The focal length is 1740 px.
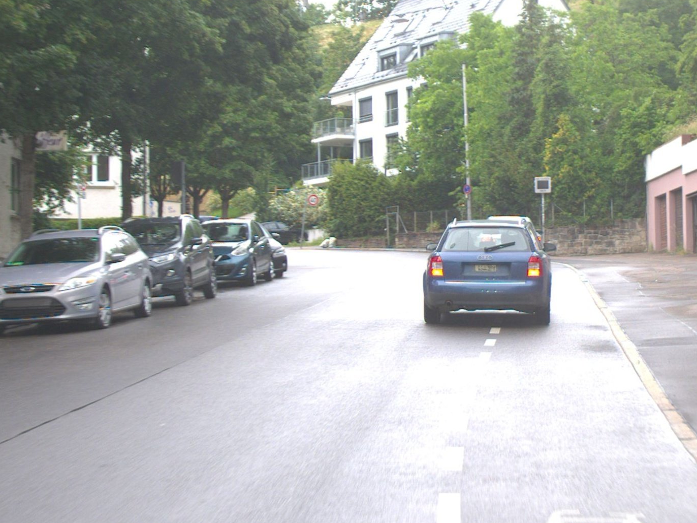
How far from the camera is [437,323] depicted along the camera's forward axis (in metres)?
23.5

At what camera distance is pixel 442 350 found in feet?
64.3

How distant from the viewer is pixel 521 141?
73.6 m

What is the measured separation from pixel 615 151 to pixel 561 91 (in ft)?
11.1

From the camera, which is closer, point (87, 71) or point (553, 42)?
point (87, 71)

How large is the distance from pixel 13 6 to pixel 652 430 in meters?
13.9

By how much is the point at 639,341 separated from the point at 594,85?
5613cm

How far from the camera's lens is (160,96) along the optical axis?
38740 mm

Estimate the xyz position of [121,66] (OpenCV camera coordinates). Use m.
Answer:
(-4.25, -3.62, 32.51)

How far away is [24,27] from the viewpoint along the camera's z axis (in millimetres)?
28075

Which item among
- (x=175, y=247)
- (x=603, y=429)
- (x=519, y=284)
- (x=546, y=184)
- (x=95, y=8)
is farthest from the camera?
(x=546, y=184)

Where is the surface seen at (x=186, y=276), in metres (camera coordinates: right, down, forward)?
(-2.91, 0.26, 31.19)

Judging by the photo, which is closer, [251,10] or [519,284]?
[519,284]

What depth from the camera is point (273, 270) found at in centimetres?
3946

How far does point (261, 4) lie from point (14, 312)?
15.0 m

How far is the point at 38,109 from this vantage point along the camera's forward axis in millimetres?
30779

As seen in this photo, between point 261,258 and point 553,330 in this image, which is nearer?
point 553,330

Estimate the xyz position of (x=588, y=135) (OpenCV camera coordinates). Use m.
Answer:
(9.65, -5.05, 70.12)

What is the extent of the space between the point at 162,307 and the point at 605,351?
10.5 meters

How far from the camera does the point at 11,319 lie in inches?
972

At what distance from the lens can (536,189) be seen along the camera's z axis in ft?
239

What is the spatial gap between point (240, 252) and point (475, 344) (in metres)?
18.8

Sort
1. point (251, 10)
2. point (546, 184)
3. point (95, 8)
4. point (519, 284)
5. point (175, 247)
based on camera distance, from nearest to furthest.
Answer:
point (519, 284)
point (95, 8)
point (175, 247)
point (251, 10)
point (546, 184)
